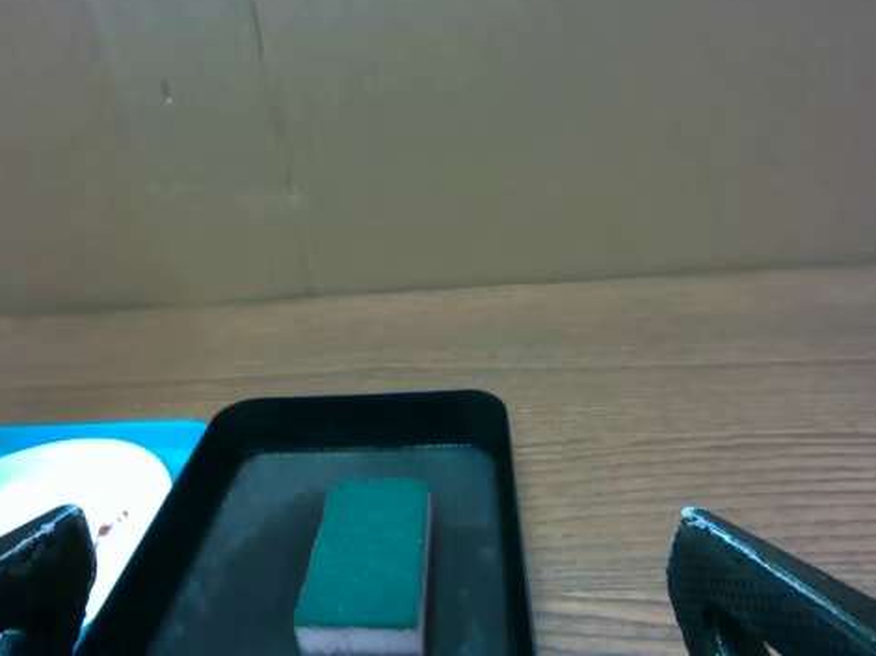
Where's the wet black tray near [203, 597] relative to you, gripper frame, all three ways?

The fingertips need to go 92 millimeters left, 191 millimeters down and 152 millimeters forward.

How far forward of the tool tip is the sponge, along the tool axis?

115 millimeters along the approach axis.

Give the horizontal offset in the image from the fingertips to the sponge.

9 millimeters left or so.

